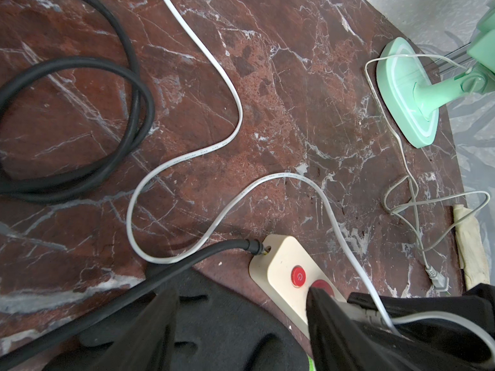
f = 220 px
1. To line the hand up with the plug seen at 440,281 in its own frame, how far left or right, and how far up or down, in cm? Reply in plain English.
In gripper coordinates, pointing the fingers straight at the plug seen at 440,281 calls for a shift of 33.4 cm to the right and 21.9 cm down.
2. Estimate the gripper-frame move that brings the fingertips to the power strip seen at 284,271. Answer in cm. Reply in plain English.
Move the gripper 3.7 cm to the right, 6.3 cm down and 6.9 cm forward.
